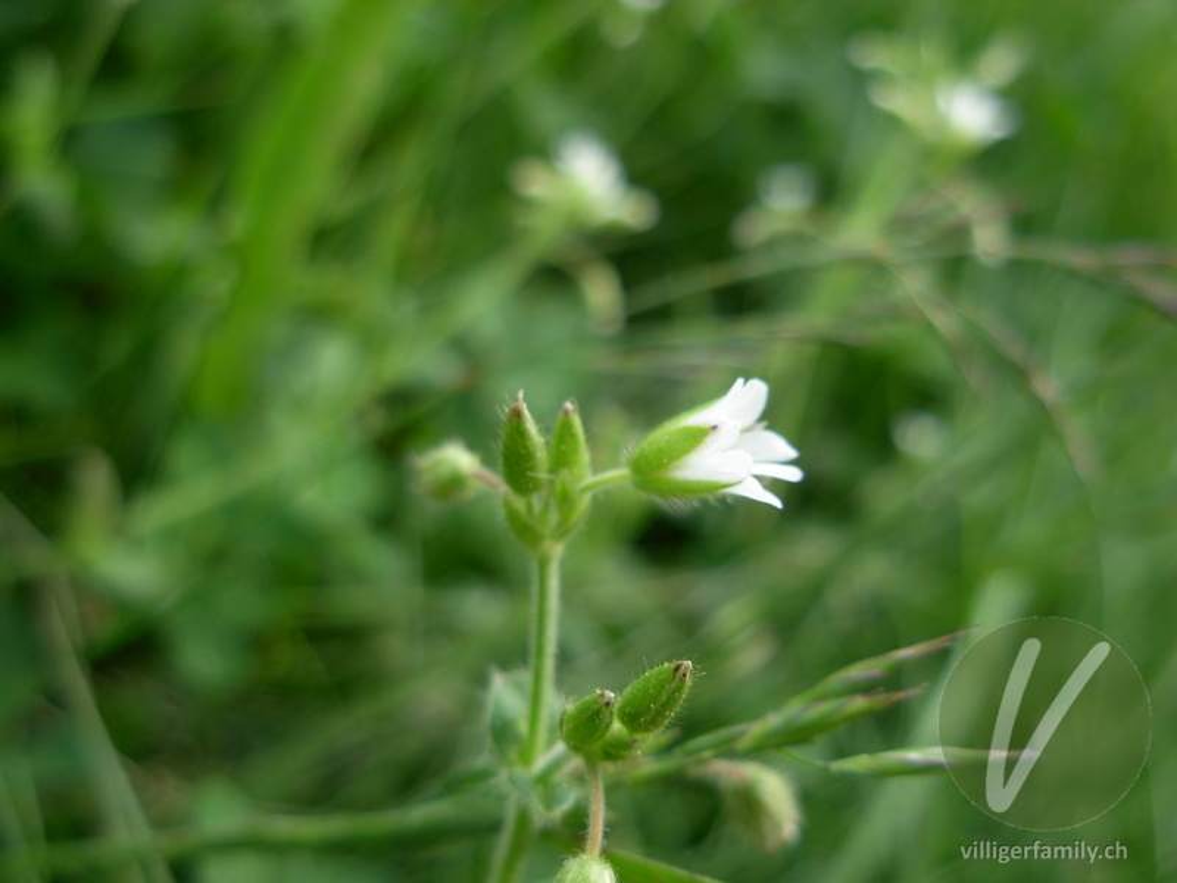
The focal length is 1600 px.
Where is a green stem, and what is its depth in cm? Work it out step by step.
Position in the image: (543, 652)
Edge pixels: (534, 764), (552, 546)
Span in pixels = √((552 - 534)² + (764 - 546)²) = 219 px
Real span ≈ 1.2 cm
Distance from the camera = focal length · real span / span in pixels = 1600 · 1.2 / 219 = 8.8 cm
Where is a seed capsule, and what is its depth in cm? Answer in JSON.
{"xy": [523, 451], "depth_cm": 8.8}
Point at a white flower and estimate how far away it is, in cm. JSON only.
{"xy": [717, 451], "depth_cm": 9.0}
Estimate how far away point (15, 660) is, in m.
0.135
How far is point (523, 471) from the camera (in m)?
0.089
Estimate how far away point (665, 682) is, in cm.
8.1
